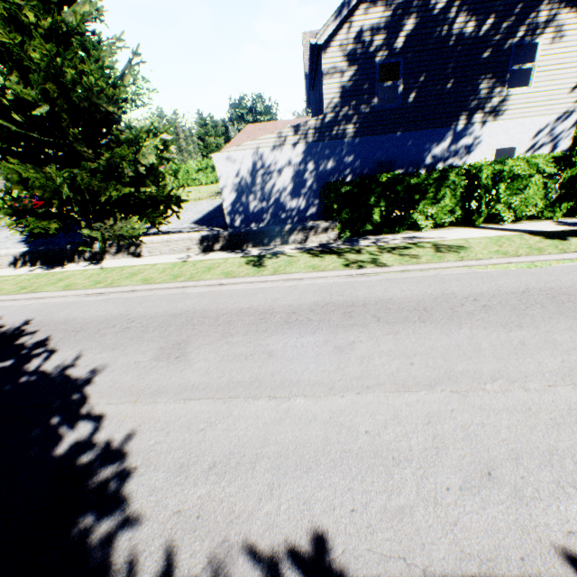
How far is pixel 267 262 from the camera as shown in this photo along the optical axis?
9484 millimetres

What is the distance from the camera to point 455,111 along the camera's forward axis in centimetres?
1182

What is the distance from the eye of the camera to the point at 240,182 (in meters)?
13.5

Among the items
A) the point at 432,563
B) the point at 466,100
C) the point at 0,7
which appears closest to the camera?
the point at 432,563

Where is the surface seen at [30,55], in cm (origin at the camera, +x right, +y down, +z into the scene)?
(-806, -727, 900)

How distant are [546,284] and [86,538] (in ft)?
30.3

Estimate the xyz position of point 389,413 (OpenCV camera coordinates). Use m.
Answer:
(1.39, 1.72, 3.98)

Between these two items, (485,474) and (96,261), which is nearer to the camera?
(485,474)

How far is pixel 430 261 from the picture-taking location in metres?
8.26

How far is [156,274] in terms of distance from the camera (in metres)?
9.57

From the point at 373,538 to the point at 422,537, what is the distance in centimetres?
45

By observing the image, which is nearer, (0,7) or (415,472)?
(415,472)

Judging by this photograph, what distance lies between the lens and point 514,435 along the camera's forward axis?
11.6 ft

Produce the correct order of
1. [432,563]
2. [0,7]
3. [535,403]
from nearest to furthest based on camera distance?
[432,563] < [535,403] < [0,7]

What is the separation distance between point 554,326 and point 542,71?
1186 cm

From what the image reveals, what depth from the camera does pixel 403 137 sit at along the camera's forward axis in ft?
40.4

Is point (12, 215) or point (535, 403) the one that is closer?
point (535, 403)

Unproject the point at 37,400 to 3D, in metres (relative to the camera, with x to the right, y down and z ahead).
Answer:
(-4.27, 1.91, 4.91)

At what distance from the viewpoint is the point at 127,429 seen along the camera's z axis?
4.18 m

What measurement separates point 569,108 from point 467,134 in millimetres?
3857

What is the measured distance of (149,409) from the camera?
4.48 meters

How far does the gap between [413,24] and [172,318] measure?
1341cm

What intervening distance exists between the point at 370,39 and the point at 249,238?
8.86 m
